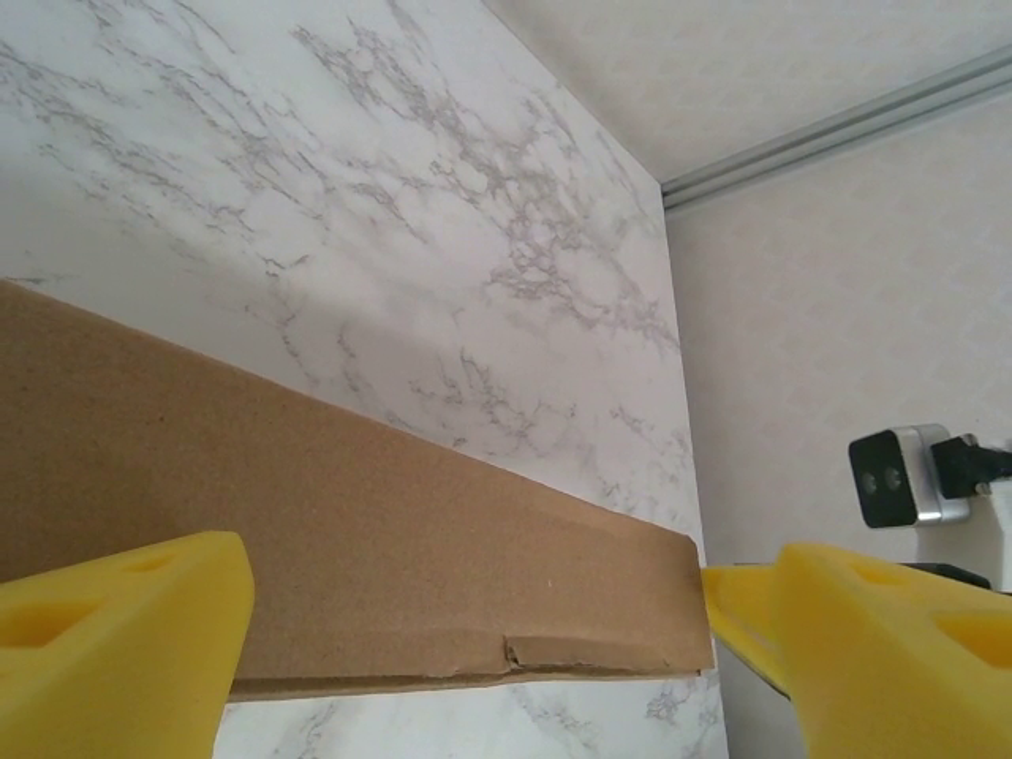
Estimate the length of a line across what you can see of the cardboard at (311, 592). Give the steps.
Physical size: about 5.7 cm
Edge pixels: (272, 696), (375, 422)
Size in pixels = sqrt((375 - 272)^2 + (696 - 422)^2) = 293 px
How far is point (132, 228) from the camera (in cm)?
25.9
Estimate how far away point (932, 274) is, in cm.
66.9
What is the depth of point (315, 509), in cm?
12.1
